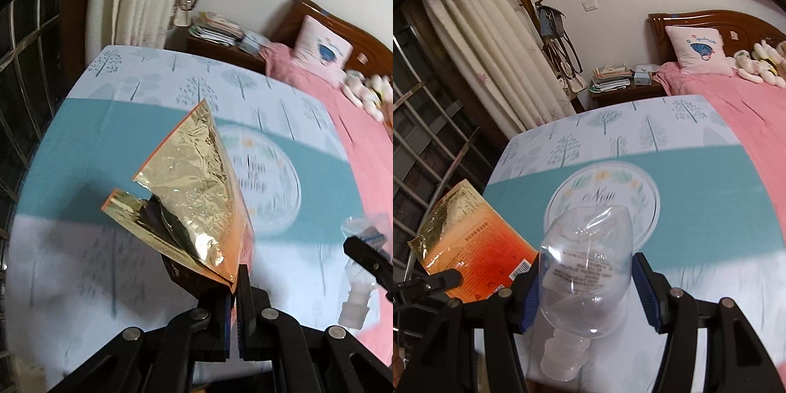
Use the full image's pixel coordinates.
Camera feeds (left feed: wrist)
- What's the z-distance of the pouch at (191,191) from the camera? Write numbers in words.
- four inches
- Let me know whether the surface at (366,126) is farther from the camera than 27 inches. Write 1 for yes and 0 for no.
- 1
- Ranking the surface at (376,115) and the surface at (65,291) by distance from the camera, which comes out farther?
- the surface at (376,115)
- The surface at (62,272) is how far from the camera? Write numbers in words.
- eight inches
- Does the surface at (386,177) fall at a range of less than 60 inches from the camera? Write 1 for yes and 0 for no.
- 1
